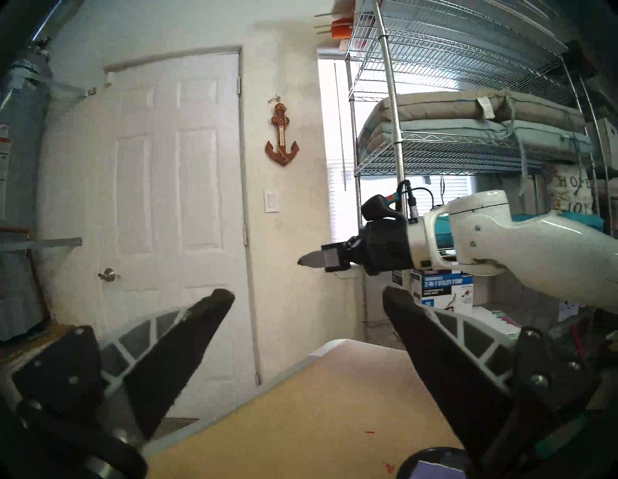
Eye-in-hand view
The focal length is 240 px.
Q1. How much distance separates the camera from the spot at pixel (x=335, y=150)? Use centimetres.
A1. 121.5 cm

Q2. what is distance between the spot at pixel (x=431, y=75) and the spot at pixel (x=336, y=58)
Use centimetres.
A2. 51.6 cm

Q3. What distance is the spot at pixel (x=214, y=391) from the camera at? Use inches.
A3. 45.6 in

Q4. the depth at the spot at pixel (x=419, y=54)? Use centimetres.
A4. 93.5 cm

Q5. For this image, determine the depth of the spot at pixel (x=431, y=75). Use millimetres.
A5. 1074 mm

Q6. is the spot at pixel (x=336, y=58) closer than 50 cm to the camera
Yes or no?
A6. no

